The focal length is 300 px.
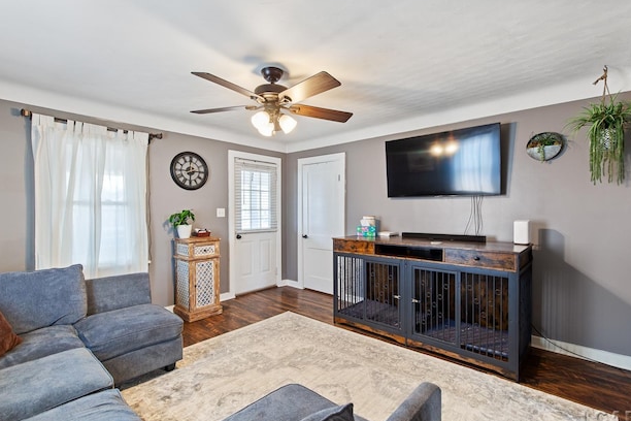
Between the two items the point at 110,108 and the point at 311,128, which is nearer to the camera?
the point at 110,108

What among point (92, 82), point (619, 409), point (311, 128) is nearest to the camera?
point (619, 409)

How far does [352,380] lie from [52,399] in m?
1.84

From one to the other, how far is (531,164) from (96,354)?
3.99 m

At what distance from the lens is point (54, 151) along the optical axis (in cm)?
288

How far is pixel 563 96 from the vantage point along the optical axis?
2723mm

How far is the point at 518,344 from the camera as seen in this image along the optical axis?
2.34 m

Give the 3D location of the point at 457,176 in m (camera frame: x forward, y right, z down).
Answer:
(3.29, 1.55, -0.37)

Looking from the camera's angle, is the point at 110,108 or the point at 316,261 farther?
the point at 316,261

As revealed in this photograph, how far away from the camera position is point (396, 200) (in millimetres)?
3910

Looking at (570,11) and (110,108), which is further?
(110,108)

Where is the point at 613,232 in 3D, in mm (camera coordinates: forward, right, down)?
(2545, 2517, 187)

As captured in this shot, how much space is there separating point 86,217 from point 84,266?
510mm

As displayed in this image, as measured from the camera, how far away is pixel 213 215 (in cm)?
424

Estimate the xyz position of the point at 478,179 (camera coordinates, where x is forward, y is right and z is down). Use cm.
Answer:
(315, 171, -33)

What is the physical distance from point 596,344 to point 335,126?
11.3 feet

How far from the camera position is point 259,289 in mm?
4831

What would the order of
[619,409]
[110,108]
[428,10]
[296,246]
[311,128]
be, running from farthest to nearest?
[296,246] > [311,128] > [110,108] > [619,409] > [428,10]

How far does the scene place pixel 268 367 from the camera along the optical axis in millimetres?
2503

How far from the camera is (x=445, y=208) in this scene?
11.4ft

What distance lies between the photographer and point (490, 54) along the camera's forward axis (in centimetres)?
217

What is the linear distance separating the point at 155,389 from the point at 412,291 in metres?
2.30

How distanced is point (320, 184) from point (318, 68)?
2.48 metres
